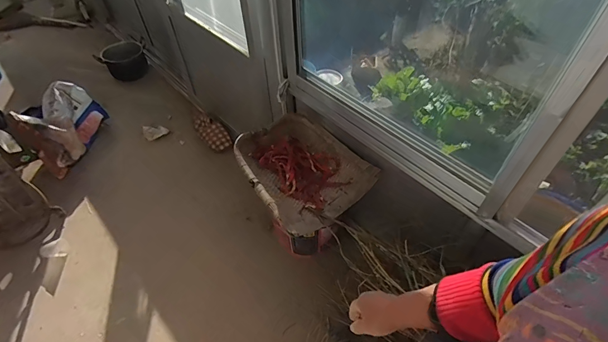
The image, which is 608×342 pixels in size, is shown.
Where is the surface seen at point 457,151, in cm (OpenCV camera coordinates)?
(113.1, -14.2, 259.5)

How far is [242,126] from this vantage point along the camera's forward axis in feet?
6.76

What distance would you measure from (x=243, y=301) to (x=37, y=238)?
1.04 m

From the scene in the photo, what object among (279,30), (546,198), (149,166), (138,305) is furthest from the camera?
(149,166)

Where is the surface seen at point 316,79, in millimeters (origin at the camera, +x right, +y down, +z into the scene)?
(45, -328, 1255)

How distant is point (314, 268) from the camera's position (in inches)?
54.84

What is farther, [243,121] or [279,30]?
[243,121]

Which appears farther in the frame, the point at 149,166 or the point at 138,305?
the point at 149,166

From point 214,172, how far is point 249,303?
755mm

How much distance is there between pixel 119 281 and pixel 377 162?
3.817 feet

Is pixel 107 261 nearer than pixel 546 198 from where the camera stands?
Yes

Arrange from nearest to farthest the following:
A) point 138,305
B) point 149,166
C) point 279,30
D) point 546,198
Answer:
1. point 279,30
2. point 138,305
3. point 546,198
4. point 149,166

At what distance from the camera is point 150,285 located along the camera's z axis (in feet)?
4.73

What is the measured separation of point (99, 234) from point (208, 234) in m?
0.54

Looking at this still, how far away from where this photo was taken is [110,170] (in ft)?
6.86

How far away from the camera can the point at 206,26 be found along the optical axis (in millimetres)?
1653

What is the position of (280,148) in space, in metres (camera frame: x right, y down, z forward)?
(-0.089, -0.084, 1.312)

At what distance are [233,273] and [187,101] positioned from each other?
146.6 cm

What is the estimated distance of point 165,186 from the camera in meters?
1.82

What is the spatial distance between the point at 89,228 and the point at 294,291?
1.04 meters

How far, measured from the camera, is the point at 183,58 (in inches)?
85.88

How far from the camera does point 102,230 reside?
165.8cm

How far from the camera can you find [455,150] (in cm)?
254.0
